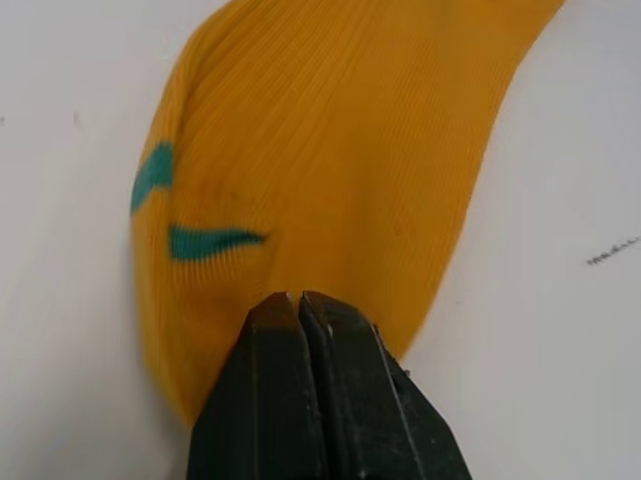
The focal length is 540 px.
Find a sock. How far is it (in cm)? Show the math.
Location: (322, 122)
Endpoints: (168, 82), (464, 215)
Apparent size = √((464 - 168)² + (215 - 82)²) = 325 px
Physical size ≈ 7.1 cm
Depth = focal length × physical size / apparent size = 540 × 7.1 / 325 = 11.8 cm
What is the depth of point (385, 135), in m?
0.120
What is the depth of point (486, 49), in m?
0.144
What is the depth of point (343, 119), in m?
0.121
